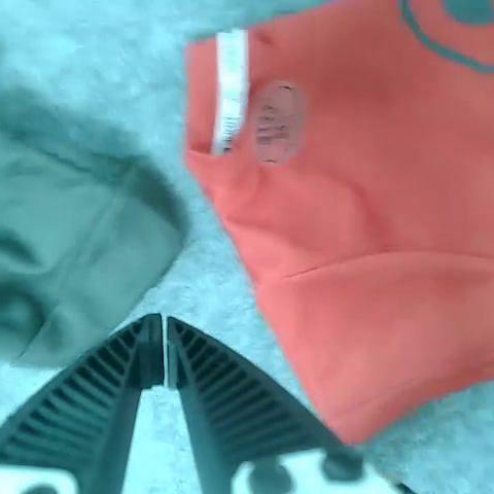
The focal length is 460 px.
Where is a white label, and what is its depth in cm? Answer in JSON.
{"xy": [230, 43], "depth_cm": 20.5}
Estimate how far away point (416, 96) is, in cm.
22.1
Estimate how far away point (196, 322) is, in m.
0.252
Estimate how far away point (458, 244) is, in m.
0.232
